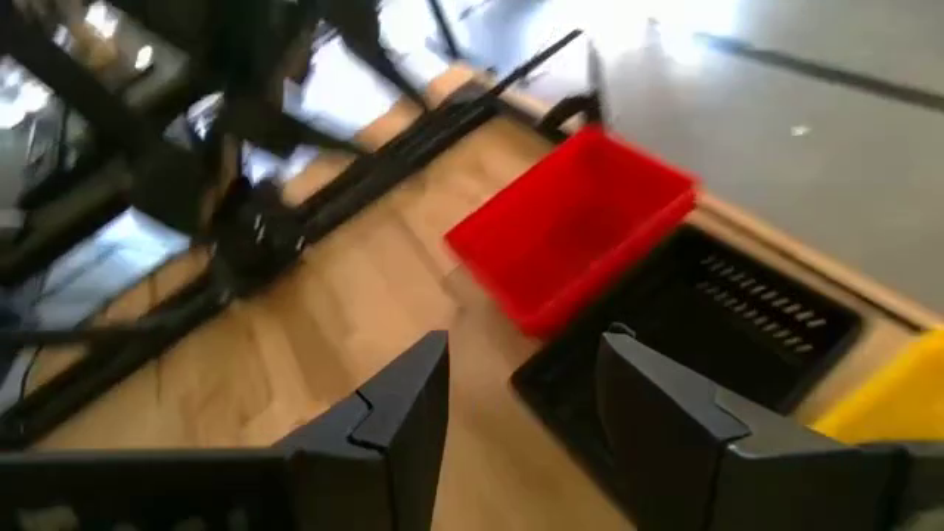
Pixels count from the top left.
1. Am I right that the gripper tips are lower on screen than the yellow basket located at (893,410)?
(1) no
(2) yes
(1) no
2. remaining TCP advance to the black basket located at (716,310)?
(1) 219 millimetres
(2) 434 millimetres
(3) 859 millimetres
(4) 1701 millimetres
(1) 219 millimetres
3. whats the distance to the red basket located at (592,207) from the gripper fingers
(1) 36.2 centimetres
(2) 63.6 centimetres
(1) 36.2 centimetres
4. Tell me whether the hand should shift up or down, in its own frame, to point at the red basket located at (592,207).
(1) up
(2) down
(2) down
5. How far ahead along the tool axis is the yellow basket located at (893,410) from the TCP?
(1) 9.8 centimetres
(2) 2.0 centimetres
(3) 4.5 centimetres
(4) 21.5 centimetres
(1) 9.8 centimetres
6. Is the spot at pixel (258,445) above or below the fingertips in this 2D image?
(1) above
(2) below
(2) below
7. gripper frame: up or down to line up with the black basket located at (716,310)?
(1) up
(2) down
(2) down
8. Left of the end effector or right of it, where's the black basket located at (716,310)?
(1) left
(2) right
(2) right
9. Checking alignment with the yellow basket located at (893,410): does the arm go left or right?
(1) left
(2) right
(2) right
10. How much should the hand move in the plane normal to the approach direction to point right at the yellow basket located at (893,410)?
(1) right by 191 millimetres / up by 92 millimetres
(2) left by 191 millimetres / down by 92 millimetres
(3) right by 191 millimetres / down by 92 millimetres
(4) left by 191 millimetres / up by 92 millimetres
(3) right by 191 millimetres / down by 92 millimetres
